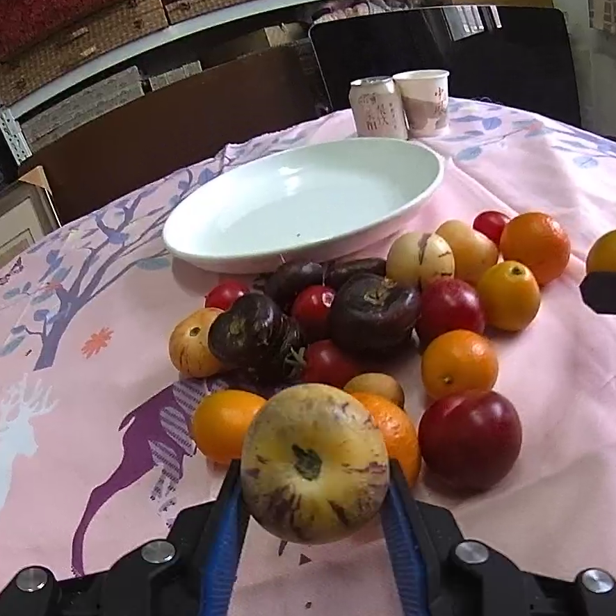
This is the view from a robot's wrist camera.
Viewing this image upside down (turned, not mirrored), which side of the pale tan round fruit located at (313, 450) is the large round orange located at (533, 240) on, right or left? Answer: left
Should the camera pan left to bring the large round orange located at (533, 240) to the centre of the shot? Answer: no
